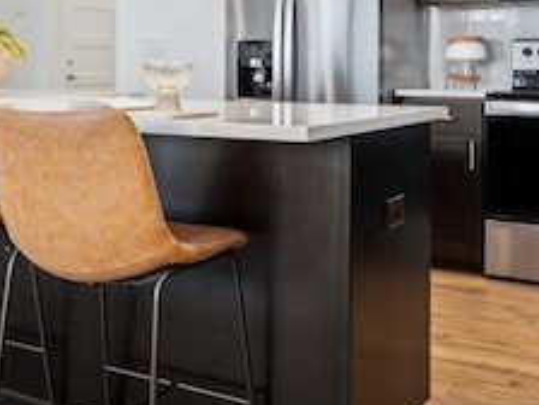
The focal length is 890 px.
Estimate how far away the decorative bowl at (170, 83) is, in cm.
239.3
